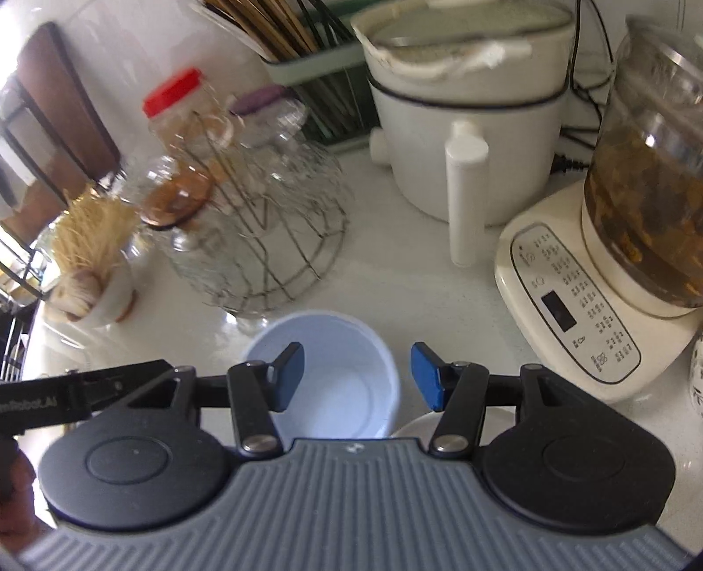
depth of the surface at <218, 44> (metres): 0.32
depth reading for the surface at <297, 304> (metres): 0.29
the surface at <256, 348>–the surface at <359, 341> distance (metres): 0.07
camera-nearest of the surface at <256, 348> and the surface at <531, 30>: surface at <531, 30>
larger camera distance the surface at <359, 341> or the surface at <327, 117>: surface at <327, 117>
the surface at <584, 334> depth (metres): 0.18
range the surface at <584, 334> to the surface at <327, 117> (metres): 0.33
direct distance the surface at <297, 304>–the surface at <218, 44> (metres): 0.36
